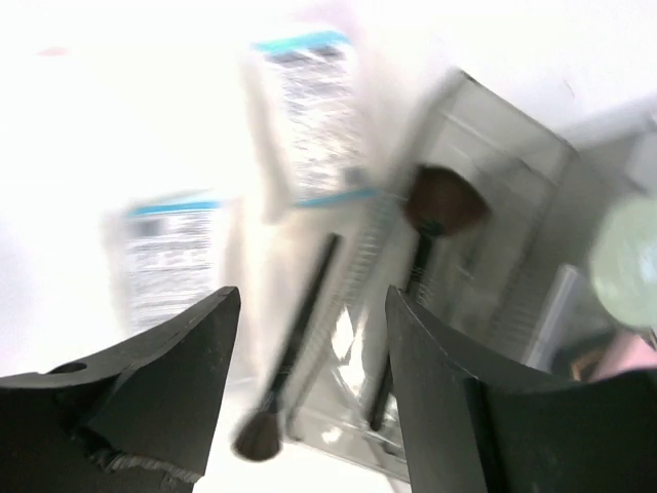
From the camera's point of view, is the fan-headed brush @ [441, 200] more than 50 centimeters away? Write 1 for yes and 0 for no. 0
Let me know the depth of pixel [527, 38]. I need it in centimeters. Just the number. 37
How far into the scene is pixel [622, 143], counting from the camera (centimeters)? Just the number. 39
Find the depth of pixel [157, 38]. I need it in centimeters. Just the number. 31
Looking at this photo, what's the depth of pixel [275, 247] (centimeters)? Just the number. 33
